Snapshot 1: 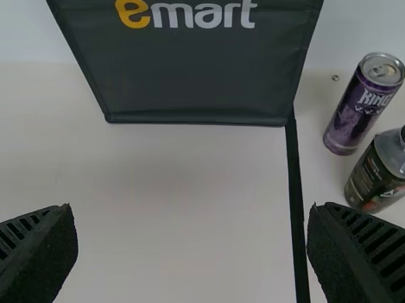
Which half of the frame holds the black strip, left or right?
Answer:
Right.
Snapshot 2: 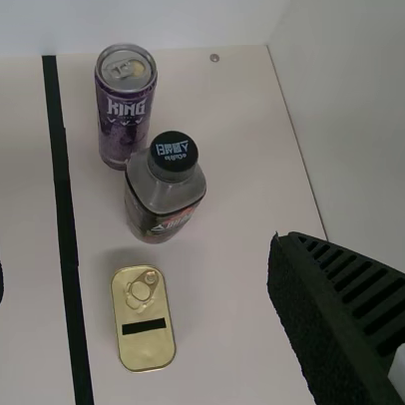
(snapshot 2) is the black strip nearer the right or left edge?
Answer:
Left.
